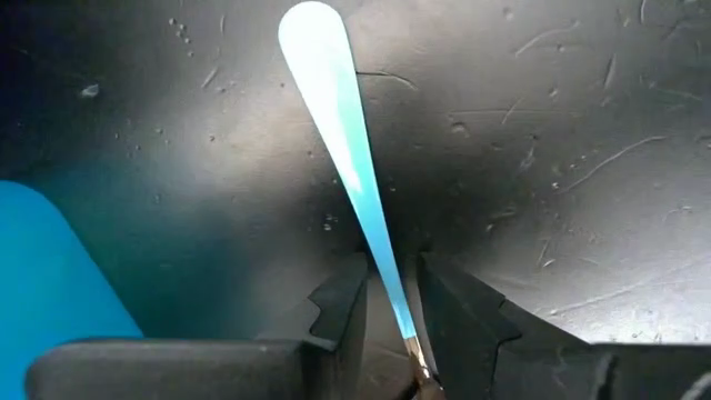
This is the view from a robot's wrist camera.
### Tell me the sideways distance I'd have to cover to line up with the light blue utensil at (354, 167). (in inches) Tell me briefly.
Approximately 0.4 in left.

### Please report the distance between the lens and the light blue utensil at (354, 167). (in inches) Tell me briefly.
It's about 4.0 in away.

